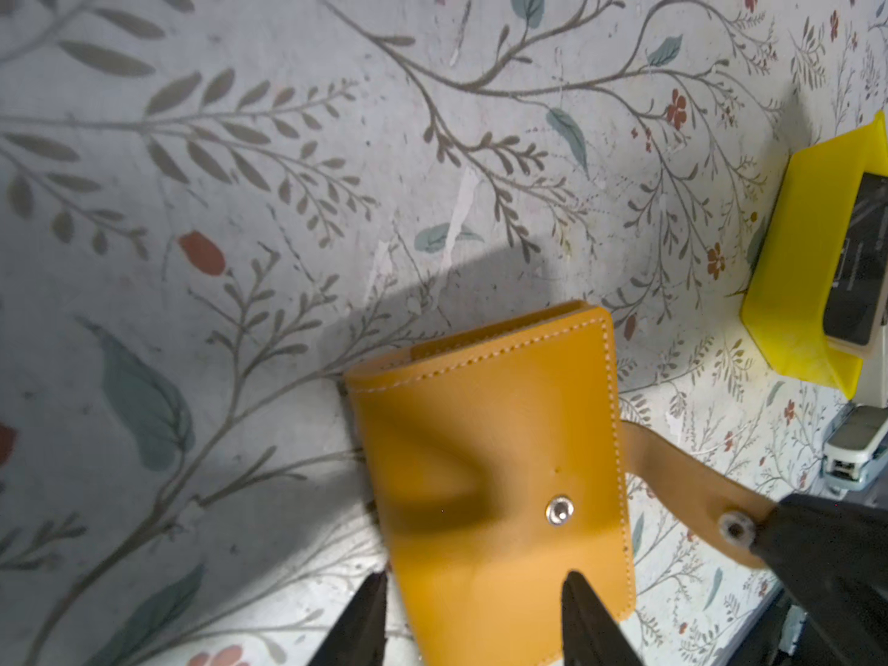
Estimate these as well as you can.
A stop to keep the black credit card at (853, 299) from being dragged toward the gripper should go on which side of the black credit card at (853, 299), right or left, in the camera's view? Left.
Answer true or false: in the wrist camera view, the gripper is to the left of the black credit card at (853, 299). True.
